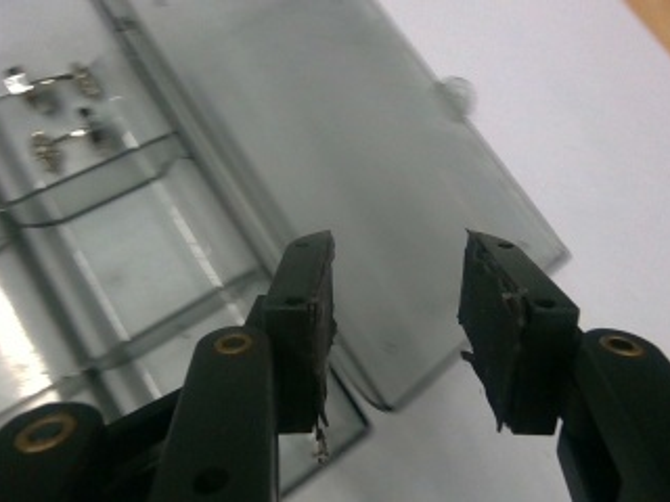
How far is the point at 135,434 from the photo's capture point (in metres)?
0.064

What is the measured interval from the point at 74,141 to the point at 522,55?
224 millimetres

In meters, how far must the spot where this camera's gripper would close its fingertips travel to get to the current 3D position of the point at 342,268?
0.076

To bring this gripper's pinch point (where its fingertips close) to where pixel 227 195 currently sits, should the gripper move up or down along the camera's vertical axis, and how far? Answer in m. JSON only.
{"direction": "up", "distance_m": 0.029}

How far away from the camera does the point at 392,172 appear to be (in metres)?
0.204

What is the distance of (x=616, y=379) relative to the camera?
60 millimetres

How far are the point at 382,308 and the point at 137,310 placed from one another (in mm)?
93

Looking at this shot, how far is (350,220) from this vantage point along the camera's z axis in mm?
194

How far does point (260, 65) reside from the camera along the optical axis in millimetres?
212

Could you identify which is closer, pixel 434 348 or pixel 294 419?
pixel 294 419

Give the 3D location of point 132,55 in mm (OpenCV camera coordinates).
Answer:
(-88, -86, 202)

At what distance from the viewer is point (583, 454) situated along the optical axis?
0.211 feet

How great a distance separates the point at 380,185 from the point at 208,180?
7.3cm

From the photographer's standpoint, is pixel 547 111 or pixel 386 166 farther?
pixel 547 111

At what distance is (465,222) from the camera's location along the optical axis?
20.3 cm

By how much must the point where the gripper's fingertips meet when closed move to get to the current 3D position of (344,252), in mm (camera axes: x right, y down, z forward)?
(-9, -6, 78)

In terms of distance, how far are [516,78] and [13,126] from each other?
9.20 inches

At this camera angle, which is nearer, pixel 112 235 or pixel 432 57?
pixel 112 235

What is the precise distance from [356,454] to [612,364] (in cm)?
12.3

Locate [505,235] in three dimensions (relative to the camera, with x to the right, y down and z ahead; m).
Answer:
(0.078, -0.007, 0.205)

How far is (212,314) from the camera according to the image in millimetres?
174

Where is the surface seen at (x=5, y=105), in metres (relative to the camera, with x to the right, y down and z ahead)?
(-0.130, -0.058, 0.184)

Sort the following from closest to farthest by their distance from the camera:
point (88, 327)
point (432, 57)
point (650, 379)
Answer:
1. point (650, 379)
2. point (88, 327)
3. point (432, 57)

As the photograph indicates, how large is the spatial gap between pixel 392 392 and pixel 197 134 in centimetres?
13.3

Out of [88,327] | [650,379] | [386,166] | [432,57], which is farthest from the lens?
[432,57]

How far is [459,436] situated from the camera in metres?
0.174

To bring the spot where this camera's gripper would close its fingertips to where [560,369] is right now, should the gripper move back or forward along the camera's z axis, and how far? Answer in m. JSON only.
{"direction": "back", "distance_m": 0.039}
